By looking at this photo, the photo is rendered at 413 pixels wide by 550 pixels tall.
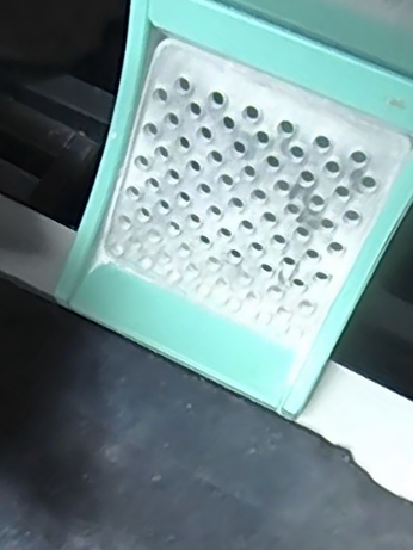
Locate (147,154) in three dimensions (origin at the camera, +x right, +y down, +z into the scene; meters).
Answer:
(-0.015, -0.031, 0.185)

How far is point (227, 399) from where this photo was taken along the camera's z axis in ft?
0.637

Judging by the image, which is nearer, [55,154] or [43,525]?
[43,525]

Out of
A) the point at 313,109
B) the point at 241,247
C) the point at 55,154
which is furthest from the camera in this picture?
the point at 55,154

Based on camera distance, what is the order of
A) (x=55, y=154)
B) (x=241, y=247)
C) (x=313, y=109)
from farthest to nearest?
1. (x=55, y=154)
2. (x=241, y=247)
3. (x=313, y=109)

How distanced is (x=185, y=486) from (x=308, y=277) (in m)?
0.064

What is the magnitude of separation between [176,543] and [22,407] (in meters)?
0.055

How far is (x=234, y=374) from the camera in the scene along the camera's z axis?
0.638ft

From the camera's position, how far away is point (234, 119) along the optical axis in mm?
175

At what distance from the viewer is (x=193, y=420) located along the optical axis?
7.56 inches

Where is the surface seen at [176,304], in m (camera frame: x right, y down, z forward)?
(-0.009, 0.008, 0.200)

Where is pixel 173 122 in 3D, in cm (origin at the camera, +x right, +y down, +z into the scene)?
(-0.8, -3.8, 18.0)

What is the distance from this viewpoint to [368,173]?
0.560 feet

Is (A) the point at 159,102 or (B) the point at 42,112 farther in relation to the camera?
(B) the point at 42,112

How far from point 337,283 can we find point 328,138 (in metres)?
0.037

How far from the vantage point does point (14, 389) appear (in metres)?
0.192

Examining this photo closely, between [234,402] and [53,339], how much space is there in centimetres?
5.3

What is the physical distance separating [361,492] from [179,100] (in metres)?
0.111

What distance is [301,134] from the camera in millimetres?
171

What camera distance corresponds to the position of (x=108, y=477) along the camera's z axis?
18.6 centimetres

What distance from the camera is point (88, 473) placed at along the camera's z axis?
0.610ft

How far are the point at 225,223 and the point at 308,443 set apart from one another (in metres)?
0.063
